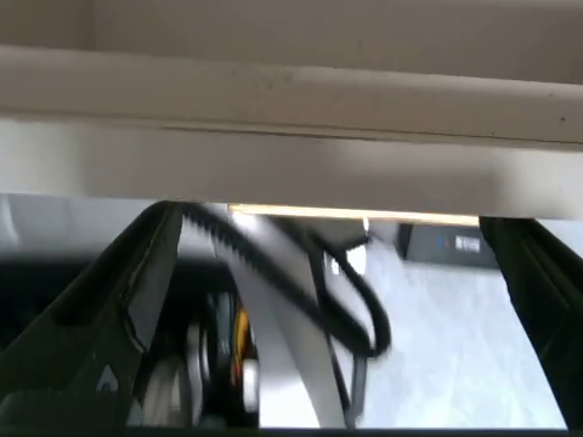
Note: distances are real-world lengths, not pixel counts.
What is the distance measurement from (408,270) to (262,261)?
40.0cm

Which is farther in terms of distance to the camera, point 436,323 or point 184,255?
point 436,323

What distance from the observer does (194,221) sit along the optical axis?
1.362 feet

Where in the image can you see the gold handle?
(294, 214)

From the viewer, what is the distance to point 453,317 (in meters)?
0.784

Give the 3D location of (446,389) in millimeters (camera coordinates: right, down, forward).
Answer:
(346, 381, 868)

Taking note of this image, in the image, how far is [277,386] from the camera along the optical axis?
49.5 centimetres

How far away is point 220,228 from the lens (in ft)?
1.366

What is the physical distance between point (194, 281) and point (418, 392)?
65.0cm

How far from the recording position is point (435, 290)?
757 millimetres

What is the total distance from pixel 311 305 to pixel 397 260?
0.323m

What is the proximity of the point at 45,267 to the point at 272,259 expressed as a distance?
0.264 metres

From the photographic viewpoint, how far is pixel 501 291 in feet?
2.502

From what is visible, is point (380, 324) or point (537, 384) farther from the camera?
point (537, 384)

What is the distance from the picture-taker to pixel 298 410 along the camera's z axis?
0.505 metres

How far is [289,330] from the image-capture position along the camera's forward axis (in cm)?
46.9

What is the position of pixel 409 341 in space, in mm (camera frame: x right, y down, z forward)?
(245, 255, 810)
